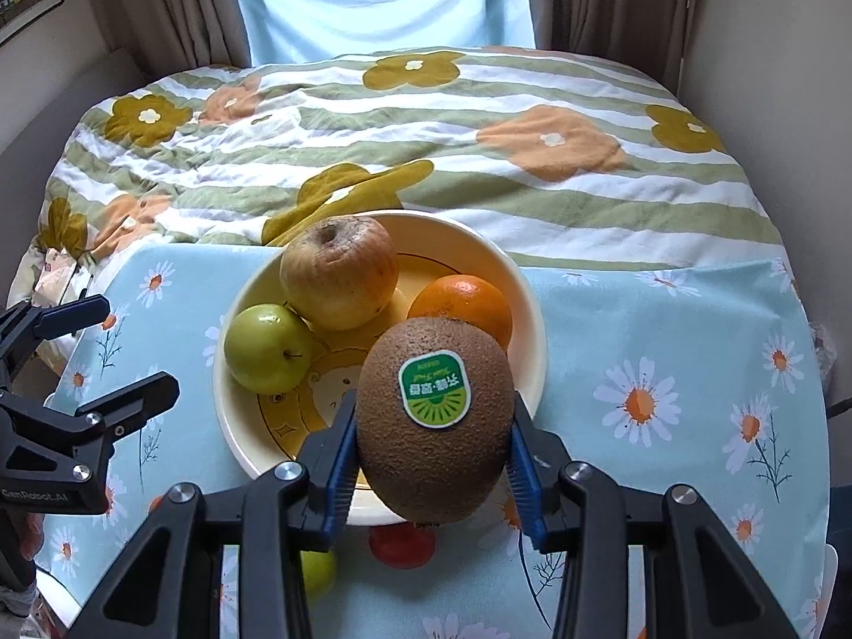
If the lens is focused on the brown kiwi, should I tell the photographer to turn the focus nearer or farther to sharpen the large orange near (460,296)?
farther
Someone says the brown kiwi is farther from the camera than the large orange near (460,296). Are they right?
no
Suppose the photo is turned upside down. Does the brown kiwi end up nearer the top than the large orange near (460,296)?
yes
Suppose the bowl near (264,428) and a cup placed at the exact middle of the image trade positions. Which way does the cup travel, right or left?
left
